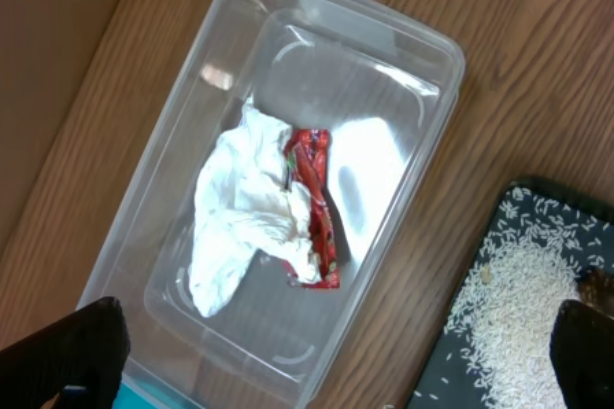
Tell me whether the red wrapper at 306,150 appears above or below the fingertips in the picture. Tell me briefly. The red wrapper at 306,150 appears above the fingertips in the picture.
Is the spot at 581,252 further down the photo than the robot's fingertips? No.
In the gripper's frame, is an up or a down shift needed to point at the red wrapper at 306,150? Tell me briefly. Shift down.
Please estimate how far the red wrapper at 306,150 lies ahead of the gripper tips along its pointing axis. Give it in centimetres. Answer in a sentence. Depth-wise, along the approach, the red wrapper at 306,150 lies in front of the fingers by 28.5cm.
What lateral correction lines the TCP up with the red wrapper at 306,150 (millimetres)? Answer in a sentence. With respect to the gripper tips, the lateral displacement of the red wrapper at 306,150 is 29mm left.
